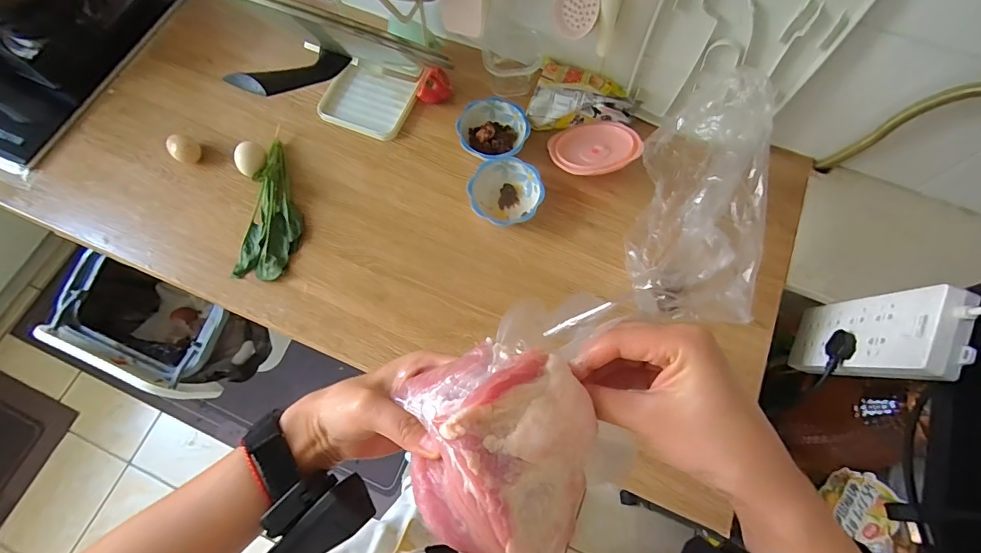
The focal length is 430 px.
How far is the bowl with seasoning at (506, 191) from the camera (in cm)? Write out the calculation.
Opposite edges: (466, 191), (545, 191)
True size ~ 11.5 cm
Size in the image = 545 - 466 = 79 px
Distance = focal length * true size / size in the image = 430 * 11.5 / 79 = 62.6 cm
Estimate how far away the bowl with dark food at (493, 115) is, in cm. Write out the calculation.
Opposite edges: (455, 128), (531, 128)
True size ~ 11.6 cm
Size in the image = 531 - 455 = 76 px
Distance = focal length * true size / size in the image = 430 * 11.6 / 76 = 65.6 cm
